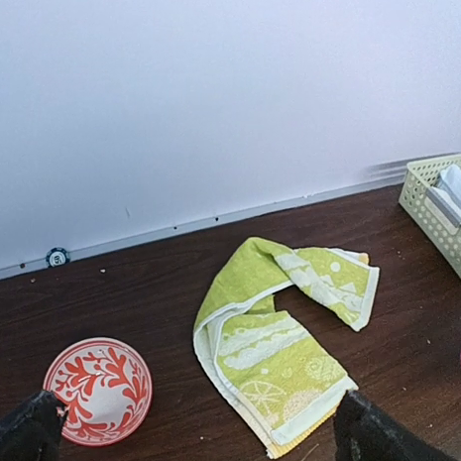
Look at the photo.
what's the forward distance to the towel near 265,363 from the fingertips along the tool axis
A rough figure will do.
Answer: about 20 centimetres
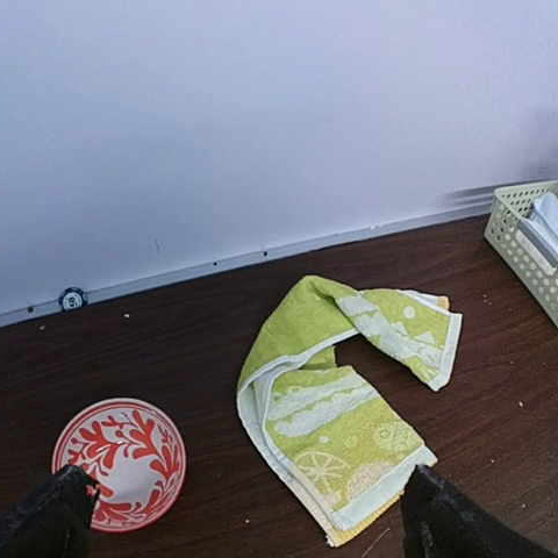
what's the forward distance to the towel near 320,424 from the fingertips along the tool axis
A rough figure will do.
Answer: about 20 centimetres
